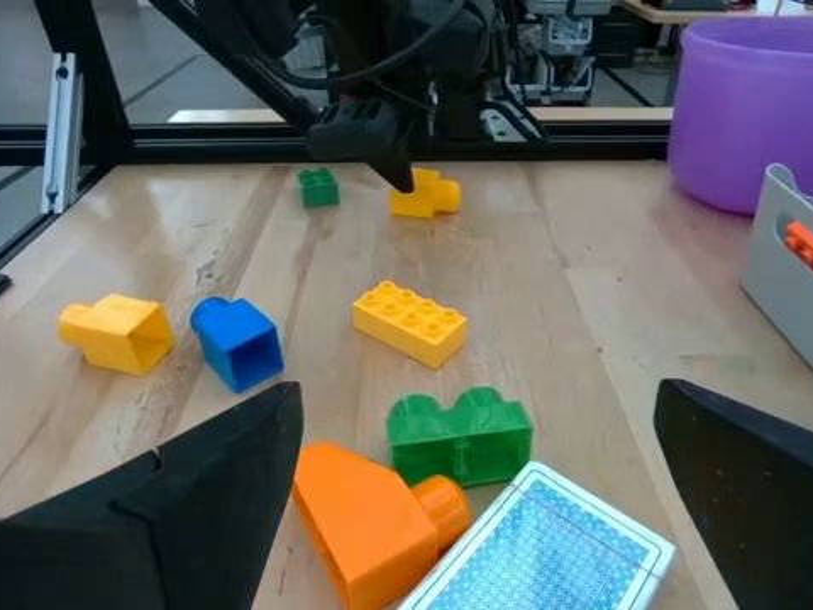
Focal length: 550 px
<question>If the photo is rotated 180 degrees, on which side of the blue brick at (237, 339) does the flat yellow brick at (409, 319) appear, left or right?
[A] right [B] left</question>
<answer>B</answer>
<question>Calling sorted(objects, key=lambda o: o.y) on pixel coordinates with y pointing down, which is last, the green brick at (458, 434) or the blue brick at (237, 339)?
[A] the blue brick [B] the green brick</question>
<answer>B</answer>
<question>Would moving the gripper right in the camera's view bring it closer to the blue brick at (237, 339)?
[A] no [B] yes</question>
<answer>A</answer>
